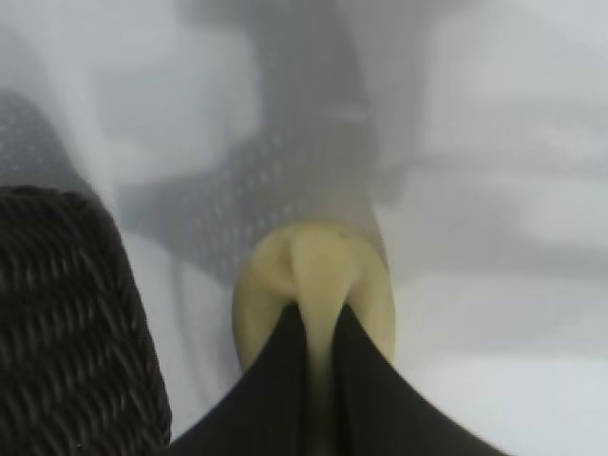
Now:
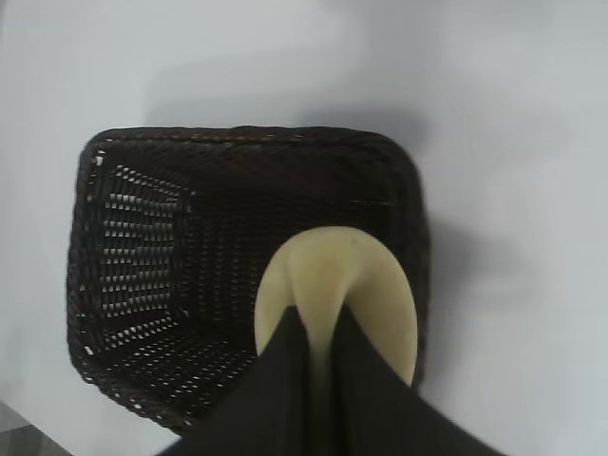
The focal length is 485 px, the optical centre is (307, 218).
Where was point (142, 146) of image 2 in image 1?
out of view
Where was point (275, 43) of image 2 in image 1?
out of view
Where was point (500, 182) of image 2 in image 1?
[189, 123]
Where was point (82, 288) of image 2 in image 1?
out of view
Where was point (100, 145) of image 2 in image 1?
out of view
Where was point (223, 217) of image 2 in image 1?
out of view
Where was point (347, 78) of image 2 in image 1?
out of view
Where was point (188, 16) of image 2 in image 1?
out of view
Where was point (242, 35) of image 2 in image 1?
out of view
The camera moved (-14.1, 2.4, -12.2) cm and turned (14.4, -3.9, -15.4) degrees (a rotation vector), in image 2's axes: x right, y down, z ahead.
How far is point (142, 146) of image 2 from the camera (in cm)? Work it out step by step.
Same point in image 1: out of view, so can't triangulate
Estimated depth ≈ 35.0 cm
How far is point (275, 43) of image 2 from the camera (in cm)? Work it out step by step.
Same point in image 1: out of view, so can't triangulate
Estimated depth ≈ 40.3 cm
